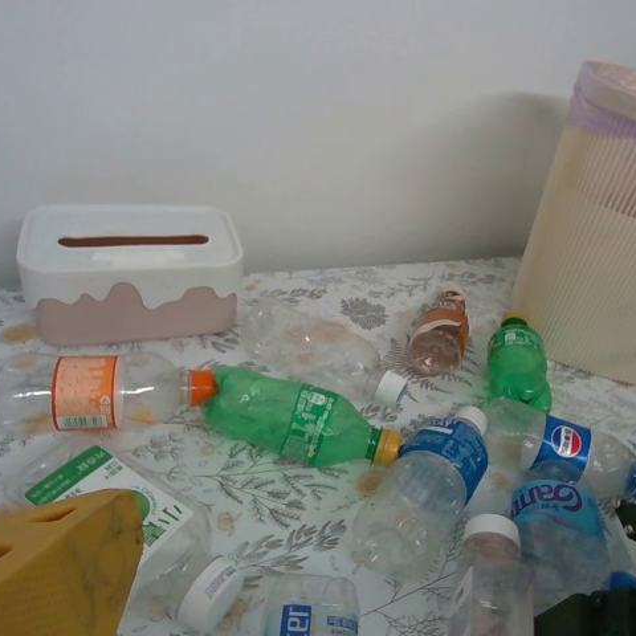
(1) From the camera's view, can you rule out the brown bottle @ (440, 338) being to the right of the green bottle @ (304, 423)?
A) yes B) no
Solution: B)
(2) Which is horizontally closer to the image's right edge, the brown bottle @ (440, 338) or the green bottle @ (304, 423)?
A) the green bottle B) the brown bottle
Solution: B)
